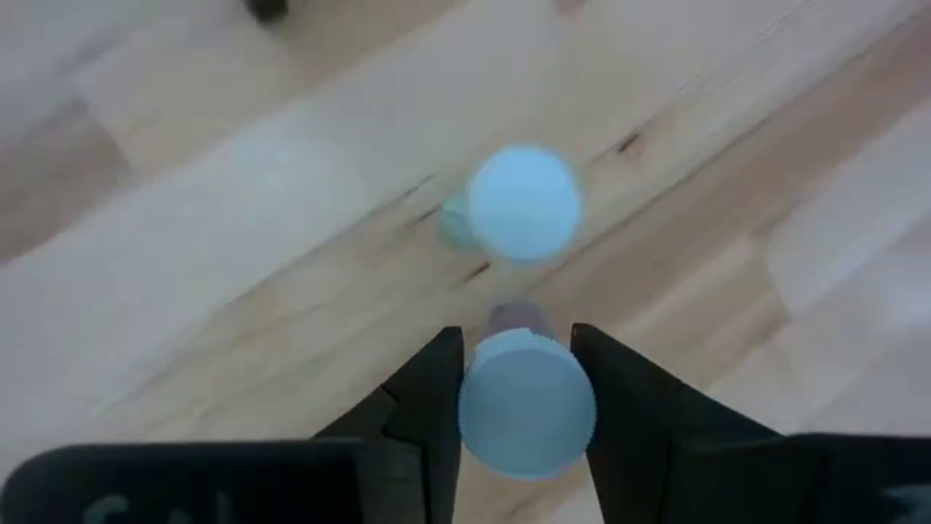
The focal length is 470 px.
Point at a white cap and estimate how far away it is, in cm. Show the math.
Position in the image: (525, 201)
Edges: (473, 178), (575, 228)
Span in the image = √((575 - 473)² + (228 - 178)²) = 114 px
True span ≈ 2.6 cm
Distance = focal length × true span / span in the image = 470 × 2.6 / 114 = 10.7 cm
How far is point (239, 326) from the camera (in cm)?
15.3
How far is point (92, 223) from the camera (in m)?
0.142
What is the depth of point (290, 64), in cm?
15.1
